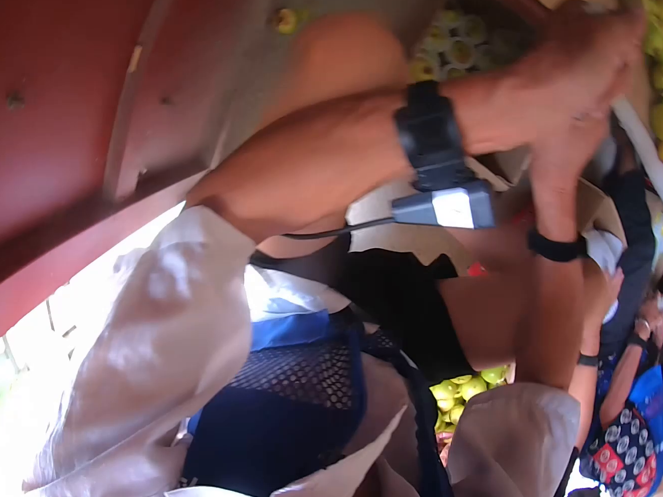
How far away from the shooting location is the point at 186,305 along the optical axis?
0.165 m

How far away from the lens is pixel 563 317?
243mm

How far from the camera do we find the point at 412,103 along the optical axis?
0.155m

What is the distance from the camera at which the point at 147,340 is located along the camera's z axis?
5.75 inches

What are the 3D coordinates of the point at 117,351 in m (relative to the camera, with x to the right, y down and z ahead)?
(-0.118, 0.060, 0.136)

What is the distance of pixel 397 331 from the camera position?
595mm

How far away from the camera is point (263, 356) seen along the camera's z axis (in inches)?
10.01

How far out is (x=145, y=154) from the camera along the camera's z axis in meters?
0.359

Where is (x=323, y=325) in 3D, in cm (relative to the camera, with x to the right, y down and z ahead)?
(-0.7, 7.2, 28.7)

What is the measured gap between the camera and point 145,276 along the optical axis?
6.92 inches

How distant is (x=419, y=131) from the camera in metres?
0.157

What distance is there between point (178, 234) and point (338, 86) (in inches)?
6.13

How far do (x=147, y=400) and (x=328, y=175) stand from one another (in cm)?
17.2

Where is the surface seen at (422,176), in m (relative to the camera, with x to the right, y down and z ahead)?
(0.058, -0.044, 0.183)

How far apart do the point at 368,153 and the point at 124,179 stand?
32.5 centimetres
